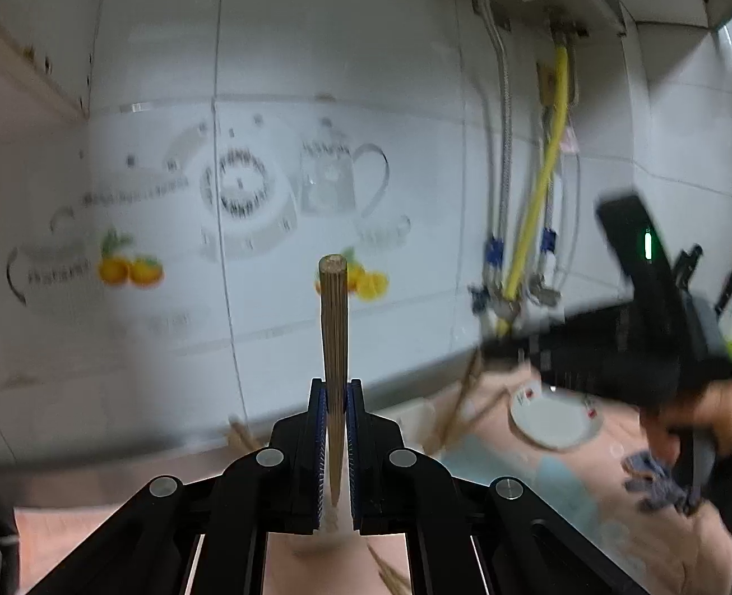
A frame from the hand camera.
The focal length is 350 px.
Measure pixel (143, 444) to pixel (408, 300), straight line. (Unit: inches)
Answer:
Approx. 15.1 inches
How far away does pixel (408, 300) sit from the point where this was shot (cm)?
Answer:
Approx. 46.2 centimeters
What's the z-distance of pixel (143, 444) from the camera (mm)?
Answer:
Approx. 313 millimeters
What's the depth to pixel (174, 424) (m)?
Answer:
Approx. 0.331 meters
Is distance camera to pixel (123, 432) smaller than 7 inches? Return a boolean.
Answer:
False
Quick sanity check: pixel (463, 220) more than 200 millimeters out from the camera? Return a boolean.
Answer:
True
